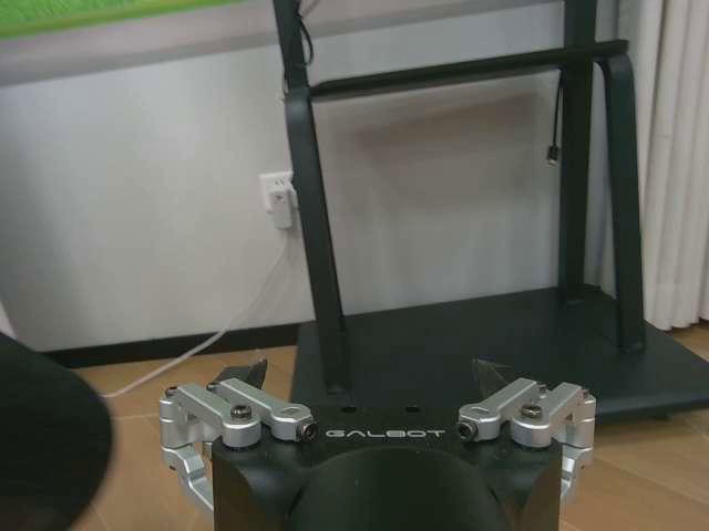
- Need depth of the spot at pixel <514, 318> from the camera. Roughly is fine.
- ~0.91 metres
- What distance is there between the spot at pixel <62, 136> and the spot at pixel <139, 350>? Roughly is fine.
- ~0.54 metres
- For the spot at pixel <139, 350> and the spot at pixel <661, 207>, which is farther from the camera?
- The spot at pixel <139, 350>
- I want the depth gap: how far behind the spot at pixel <674, 457> is the spot at pixel <62, 136>? Roughly is fine.
- ~0.31 metres
- Could you estimate how far the spot at pixel <600, 127> is from the camera? Roughly is fine.
- ~0.85 metres
- Camera distance of the spot at pixel <386, 232>? Roughly is fine.
- ~1.01 metres
